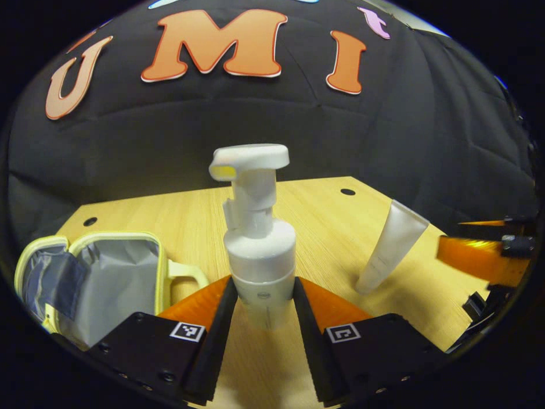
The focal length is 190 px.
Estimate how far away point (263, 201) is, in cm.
9.5
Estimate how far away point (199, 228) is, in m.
0.419
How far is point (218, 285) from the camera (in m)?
0.126
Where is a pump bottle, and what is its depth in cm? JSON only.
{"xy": [259, 246], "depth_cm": 10.1}
